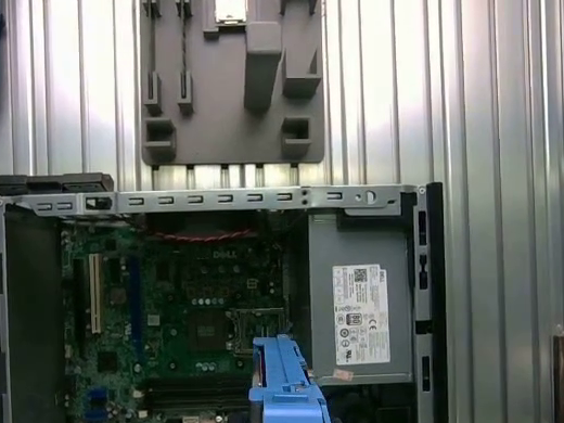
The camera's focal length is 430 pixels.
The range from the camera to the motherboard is 47.3 cm.
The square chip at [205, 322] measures 4.1 cm across.
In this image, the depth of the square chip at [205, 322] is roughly 47.3 cm.
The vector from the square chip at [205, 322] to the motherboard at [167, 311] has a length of 4.3 cm.
